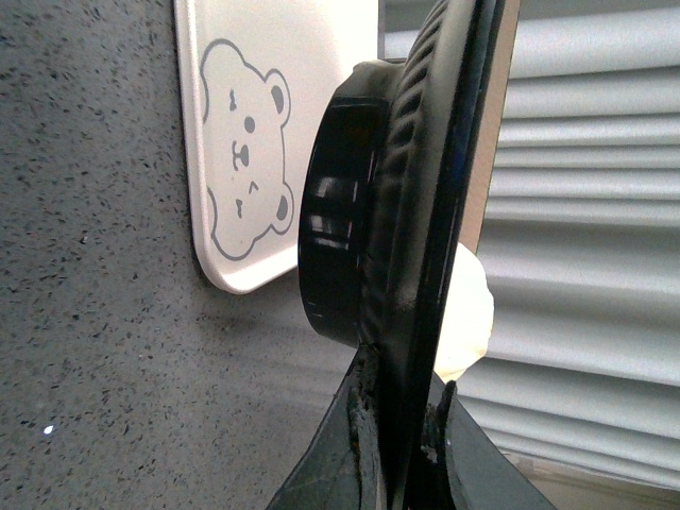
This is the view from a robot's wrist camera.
Depth estimate for point <414, 436>, please. Answer in centimetres.
Answer: 7.1 centimetres
Depth-wise, point <626, 123> or point <251, 271>: which comes first?
Answer: point <251, 271>
How far does the camera sit from point <442, 194>? Answer in centimetres.
Answer: 6.5 centimetres
Is point <559, 185> at less than 18 centimetres from the camera? Return a boolean.
Answer: false
Quick one: depth of point <214, 327>? Answer in centimetres.
Answer: 22.2 centimetres
